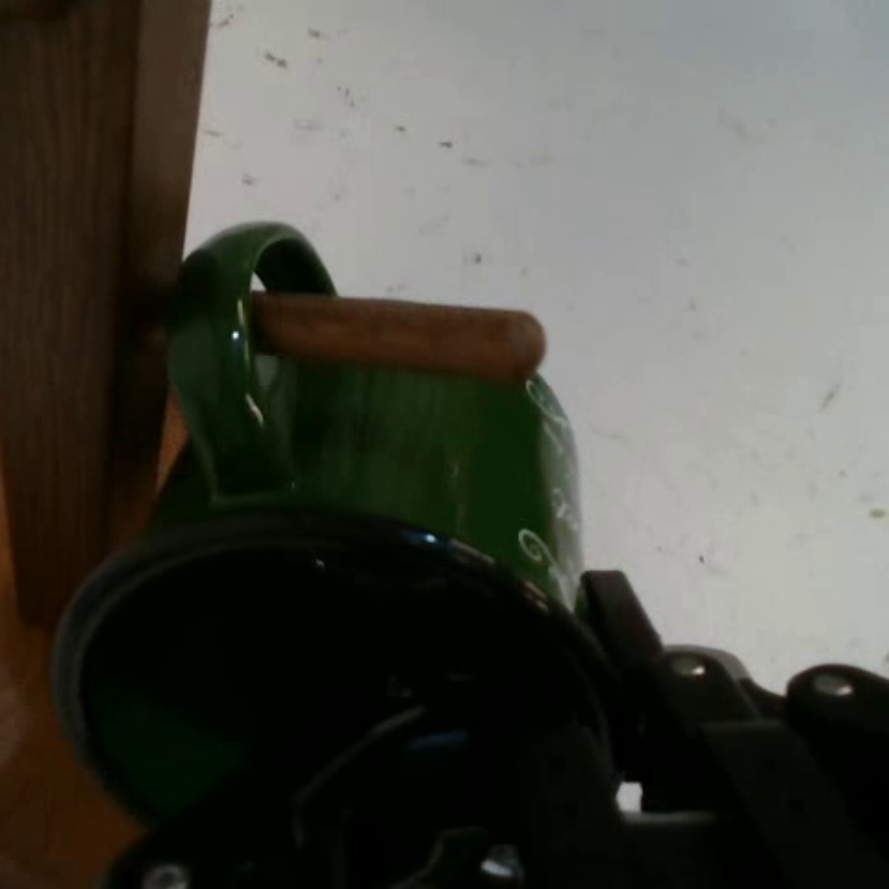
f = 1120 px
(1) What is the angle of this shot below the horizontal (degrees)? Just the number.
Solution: 54
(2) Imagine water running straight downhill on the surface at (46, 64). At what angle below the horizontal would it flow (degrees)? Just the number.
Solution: 88
